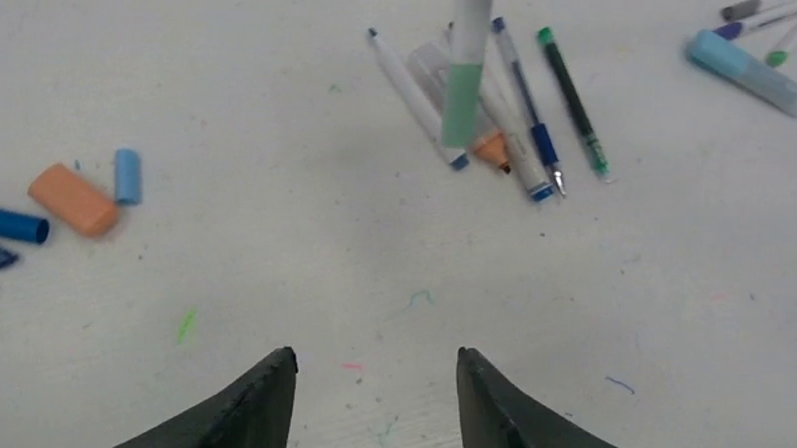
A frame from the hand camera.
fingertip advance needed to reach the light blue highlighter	30.5 centimetres
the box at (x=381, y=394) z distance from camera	Not in view
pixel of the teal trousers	Not in view
